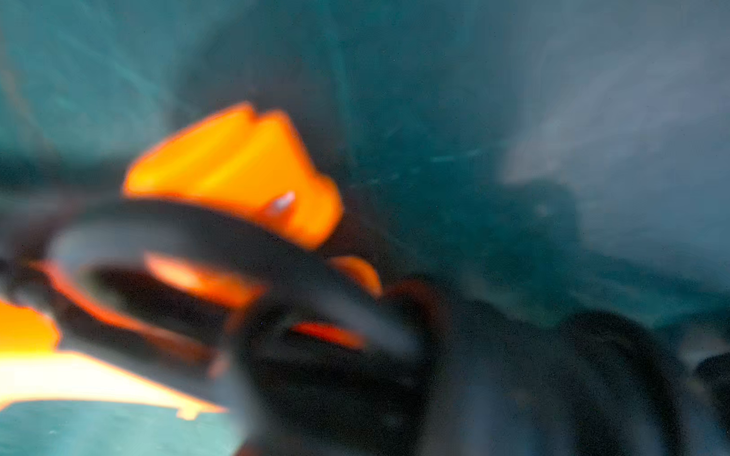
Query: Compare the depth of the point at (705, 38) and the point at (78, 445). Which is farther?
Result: It would be the point at (78, 445).
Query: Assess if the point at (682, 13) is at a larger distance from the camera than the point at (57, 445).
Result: no
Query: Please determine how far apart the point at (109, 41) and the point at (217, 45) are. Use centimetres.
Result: Best guess: 1.6 cm.
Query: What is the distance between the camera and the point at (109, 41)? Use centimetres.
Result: It's about 4.5 cm away.
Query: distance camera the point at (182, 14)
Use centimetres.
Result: Approximately 4.3 cm.
